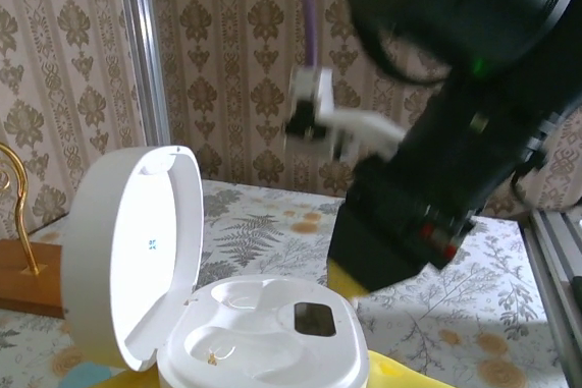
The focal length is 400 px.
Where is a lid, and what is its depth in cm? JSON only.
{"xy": [135, 264], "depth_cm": 8.2}
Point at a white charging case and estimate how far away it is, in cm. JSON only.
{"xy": [266, 370], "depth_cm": 6.7}
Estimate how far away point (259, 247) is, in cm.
56.8
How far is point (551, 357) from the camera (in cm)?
37.1
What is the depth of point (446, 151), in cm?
19.5
